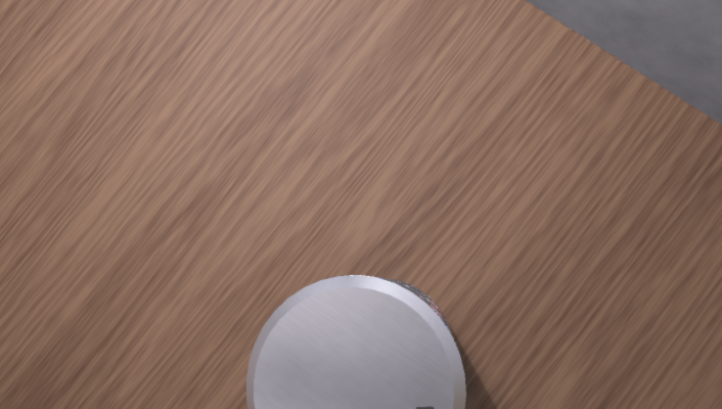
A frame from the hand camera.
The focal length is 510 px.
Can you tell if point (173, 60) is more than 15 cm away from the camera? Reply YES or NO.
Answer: YES
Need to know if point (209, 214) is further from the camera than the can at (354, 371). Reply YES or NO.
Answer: YES
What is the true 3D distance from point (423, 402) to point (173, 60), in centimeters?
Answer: approx. 25.5 cm
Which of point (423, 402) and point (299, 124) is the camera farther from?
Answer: point (299, 124)
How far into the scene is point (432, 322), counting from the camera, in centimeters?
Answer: approx. 16.7 cm
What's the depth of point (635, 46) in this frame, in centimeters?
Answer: approx. 76.7 cm
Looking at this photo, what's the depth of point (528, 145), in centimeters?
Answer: approx. 27.9 cm
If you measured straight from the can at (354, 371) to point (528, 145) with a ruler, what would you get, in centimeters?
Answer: approx. 17.0 cm
